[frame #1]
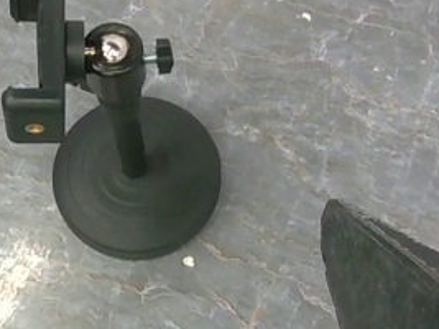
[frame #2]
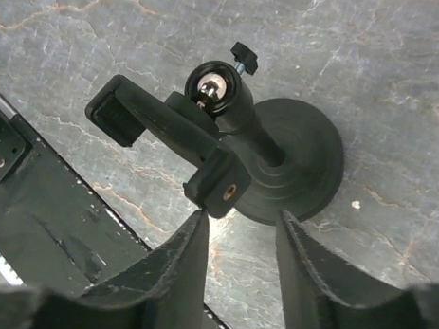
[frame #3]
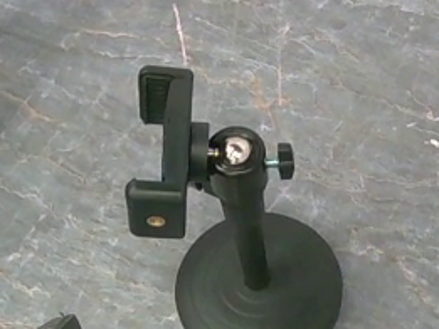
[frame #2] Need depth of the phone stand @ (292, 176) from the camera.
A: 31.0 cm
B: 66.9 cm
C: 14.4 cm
A
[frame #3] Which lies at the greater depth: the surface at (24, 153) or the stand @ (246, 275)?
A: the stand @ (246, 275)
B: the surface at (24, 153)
B
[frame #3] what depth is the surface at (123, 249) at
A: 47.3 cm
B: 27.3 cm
A
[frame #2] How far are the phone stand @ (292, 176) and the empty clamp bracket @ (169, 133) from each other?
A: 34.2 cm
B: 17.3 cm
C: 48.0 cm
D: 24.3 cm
B
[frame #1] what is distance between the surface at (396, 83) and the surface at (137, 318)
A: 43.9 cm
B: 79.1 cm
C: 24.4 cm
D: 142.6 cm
C
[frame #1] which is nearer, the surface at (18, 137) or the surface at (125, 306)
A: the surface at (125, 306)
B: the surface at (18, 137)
B
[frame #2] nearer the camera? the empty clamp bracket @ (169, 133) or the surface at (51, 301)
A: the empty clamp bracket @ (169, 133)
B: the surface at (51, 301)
B
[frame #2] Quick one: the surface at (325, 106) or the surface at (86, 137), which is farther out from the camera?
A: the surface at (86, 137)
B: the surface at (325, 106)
A
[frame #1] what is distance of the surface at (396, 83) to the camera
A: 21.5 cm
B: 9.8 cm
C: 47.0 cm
C
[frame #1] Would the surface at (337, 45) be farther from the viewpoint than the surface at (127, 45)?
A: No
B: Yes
B
